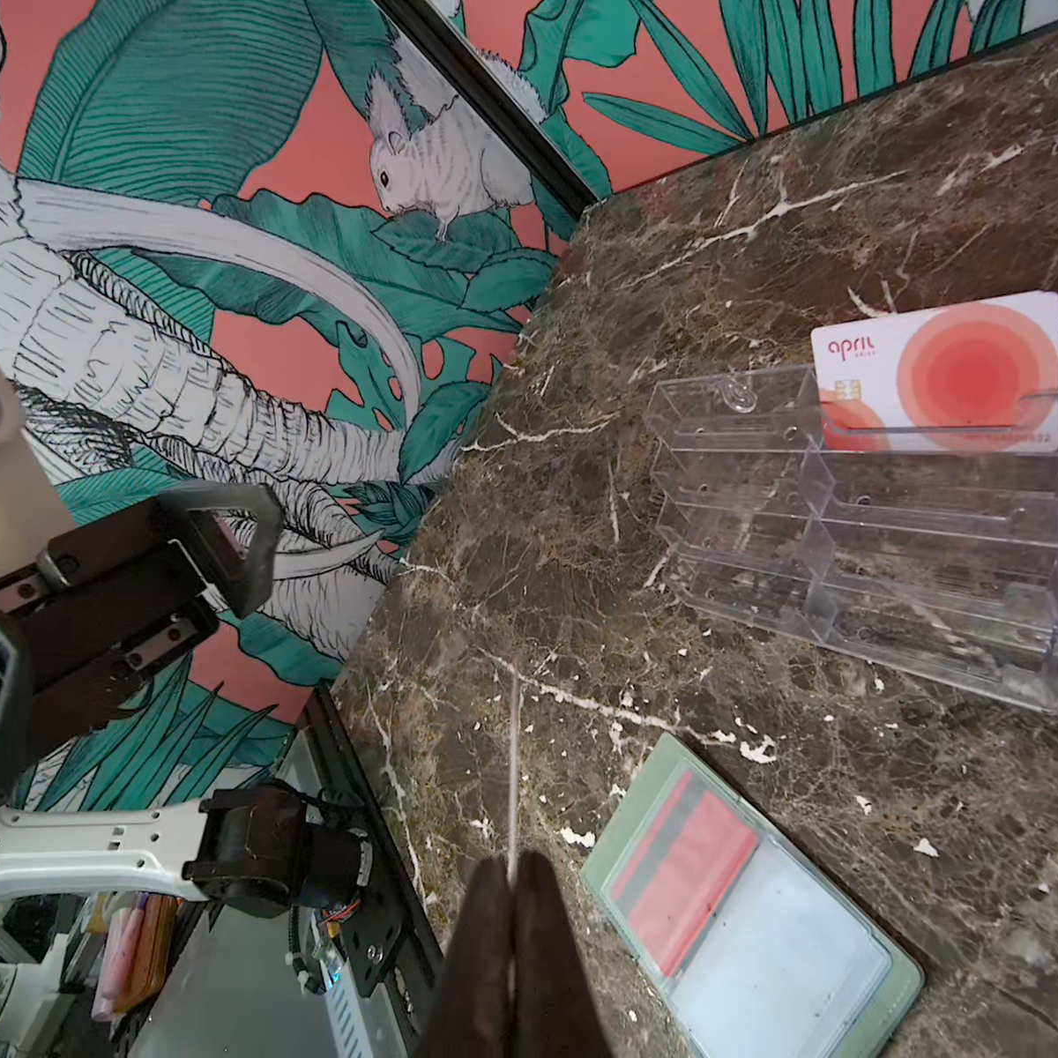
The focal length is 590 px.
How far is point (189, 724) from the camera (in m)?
0.77
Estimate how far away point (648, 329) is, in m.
0.57
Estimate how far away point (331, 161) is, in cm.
68.9
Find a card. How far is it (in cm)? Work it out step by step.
Position in the image: (938, 380)
Opposite edges: (936, 309), (936, 450)
Apparent size = 450 - 309 = 141 px
Physical size: about 5.3 cm
Depth = focal length * physical size / apparent size = 590 * 5.3 / 141 = 22.2 cm
